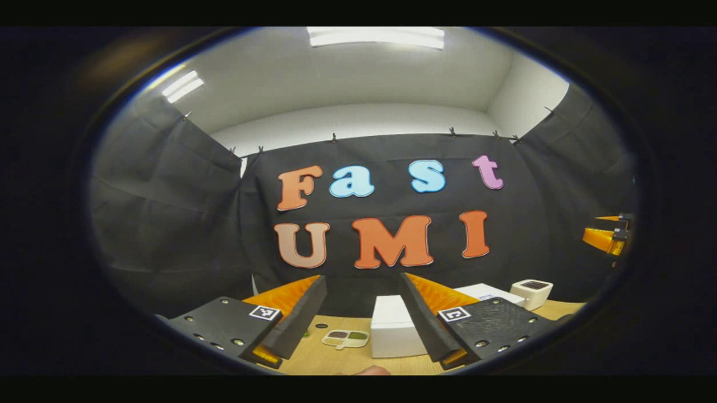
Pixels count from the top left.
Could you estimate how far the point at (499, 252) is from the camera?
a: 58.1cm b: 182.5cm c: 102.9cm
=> a
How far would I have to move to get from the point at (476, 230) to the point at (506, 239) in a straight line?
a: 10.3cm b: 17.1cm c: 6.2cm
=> b
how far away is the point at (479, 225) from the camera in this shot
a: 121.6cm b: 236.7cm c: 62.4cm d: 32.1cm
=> c
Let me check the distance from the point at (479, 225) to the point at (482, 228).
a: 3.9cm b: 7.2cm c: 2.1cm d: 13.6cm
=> c
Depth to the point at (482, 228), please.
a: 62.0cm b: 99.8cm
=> a
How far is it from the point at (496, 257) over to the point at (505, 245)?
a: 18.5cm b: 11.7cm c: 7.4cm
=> c
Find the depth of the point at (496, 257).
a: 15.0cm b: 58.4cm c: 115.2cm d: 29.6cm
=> b
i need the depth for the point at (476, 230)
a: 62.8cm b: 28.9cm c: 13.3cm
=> a
